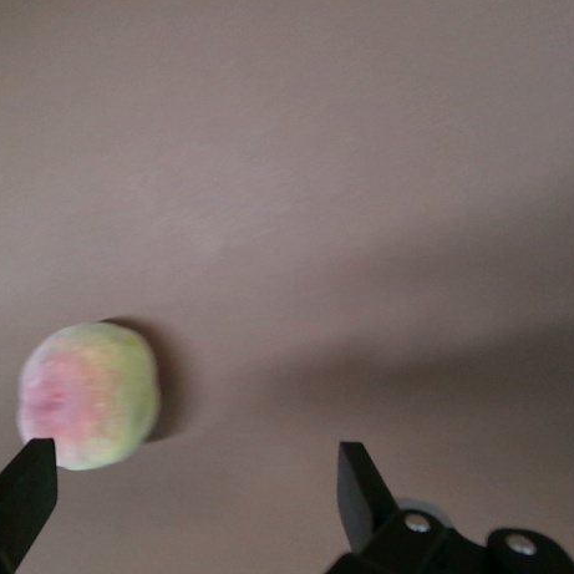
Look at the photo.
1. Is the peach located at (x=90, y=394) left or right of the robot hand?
Left
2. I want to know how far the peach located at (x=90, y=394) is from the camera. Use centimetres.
23.9 centimeters
